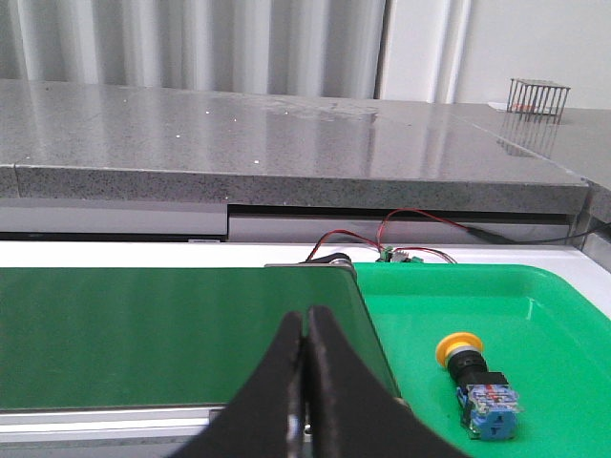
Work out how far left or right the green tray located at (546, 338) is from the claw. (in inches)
right 8.7

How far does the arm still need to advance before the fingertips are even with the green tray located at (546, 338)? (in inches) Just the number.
10.9

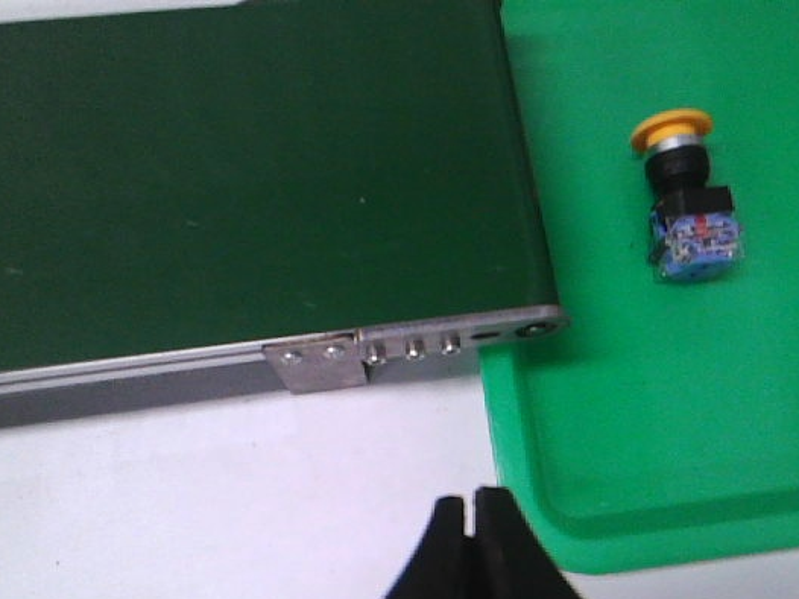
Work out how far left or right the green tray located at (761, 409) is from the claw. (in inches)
right 5.0

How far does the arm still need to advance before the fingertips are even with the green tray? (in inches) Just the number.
8.3

